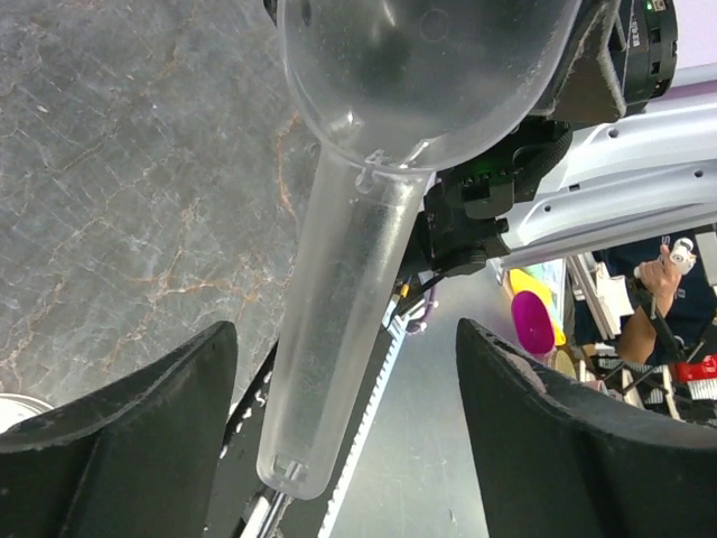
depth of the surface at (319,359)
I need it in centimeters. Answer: Approximately 12.3 centimeters.
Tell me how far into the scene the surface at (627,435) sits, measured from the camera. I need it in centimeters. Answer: About 6.5 centimeters.
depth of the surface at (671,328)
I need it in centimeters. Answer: About 138.3 centimeters from the camera.
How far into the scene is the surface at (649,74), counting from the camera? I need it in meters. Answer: Close to 0.237 meters.
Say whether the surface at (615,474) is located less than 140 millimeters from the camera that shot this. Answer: yes
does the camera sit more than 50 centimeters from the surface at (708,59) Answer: no
